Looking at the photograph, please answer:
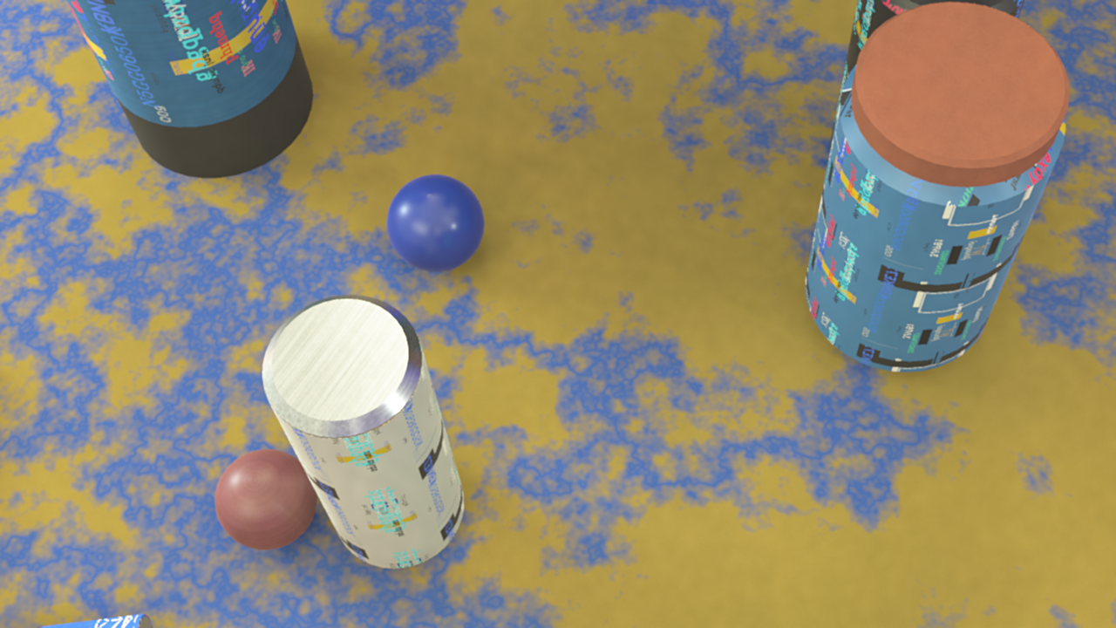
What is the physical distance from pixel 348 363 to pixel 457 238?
0.153m

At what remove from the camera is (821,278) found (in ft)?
1.900

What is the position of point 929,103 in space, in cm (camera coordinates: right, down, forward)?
(12.6, -7.2, 48.3)

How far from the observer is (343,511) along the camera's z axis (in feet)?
1.696

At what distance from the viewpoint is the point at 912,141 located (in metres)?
0.476

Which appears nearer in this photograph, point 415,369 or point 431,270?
point 415,369

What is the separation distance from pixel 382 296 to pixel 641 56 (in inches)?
6.98

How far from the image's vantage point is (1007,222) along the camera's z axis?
503mm

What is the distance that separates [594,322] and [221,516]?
0.178m

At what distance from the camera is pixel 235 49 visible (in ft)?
1.986

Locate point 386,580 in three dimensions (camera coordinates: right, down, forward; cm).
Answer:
(-6.8, 10.6, 56.7)

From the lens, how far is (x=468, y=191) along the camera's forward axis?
0.617m

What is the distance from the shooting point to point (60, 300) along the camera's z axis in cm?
64.0

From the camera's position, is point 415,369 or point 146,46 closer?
point 415,369

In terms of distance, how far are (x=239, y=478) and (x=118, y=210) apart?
179 millimetres

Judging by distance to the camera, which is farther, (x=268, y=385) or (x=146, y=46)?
(x=146, y=46)

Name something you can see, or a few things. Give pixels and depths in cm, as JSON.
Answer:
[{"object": "can", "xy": [366, 427], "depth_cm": 45.6}]

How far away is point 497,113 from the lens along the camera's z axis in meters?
0.679
